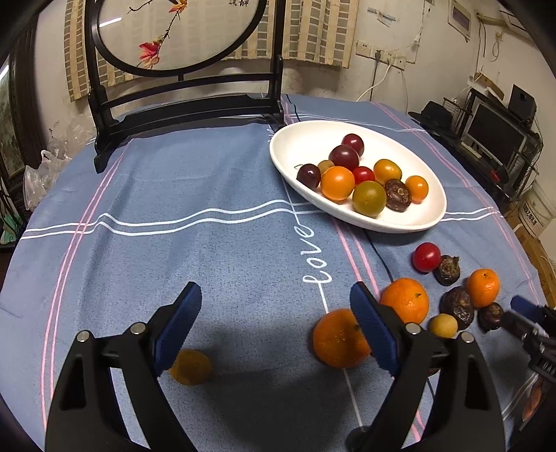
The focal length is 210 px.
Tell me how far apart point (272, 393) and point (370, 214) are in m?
0.184

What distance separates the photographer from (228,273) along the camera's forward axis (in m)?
0.173

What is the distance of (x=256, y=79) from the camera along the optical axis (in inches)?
12.24

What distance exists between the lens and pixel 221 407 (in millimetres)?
102

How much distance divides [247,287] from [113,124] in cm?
40.0

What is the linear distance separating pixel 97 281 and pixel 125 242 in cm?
5.2

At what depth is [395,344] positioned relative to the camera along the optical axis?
6.1 cm

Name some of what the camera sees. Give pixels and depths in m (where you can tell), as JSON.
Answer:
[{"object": "orange", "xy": [338, 339], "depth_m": 0.115}, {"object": "black cable", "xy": [377, 253]}, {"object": "white oval plate", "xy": [302, 138], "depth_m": 0.311}, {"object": "red tomato", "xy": [426, 257], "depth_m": 0.169}, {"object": "black stand", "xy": [191, 107], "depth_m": 0.322}, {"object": "small yellow fruit", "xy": [191, 366], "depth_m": 0.104}]

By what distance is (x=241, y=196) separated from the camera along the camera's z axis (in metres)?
0.235

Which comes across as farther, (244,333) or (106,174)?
(106,174)

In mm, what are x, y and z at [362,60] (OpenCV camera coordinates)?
(461, -881, 792)

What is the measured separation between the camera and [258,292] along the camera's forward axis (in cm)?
16.3

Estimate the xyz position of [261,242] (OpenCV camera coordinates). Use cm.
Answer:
(-1.3, 1.3, 19.5)

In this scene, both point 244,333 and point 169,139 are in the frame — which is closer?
point 244,333

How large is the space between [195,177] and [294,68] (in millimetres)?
933

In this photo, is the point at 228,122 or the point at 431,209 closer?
the point at 431,209

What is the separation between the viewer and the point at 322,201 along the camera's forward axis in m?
0.188

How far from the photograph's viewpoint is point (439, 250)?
0.170 meters
